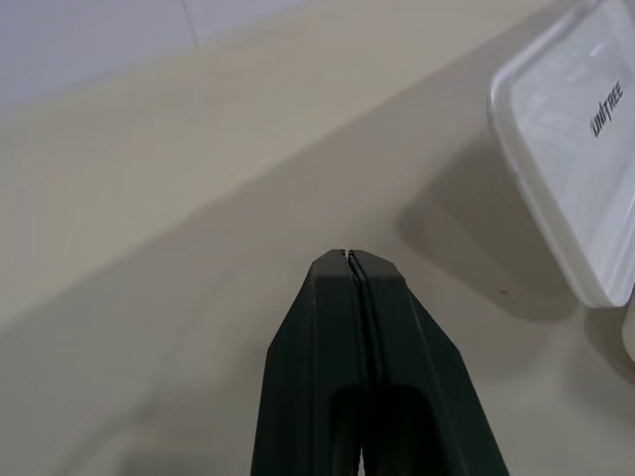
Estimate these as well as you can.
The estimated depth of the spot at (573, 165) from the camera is 0.143 m.
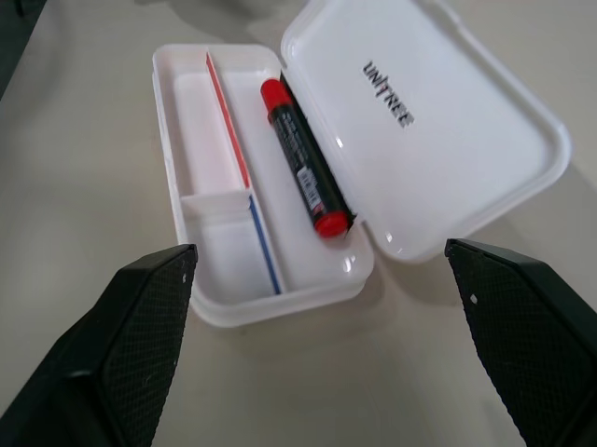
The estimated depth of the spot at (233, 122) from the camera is 0.236 m.
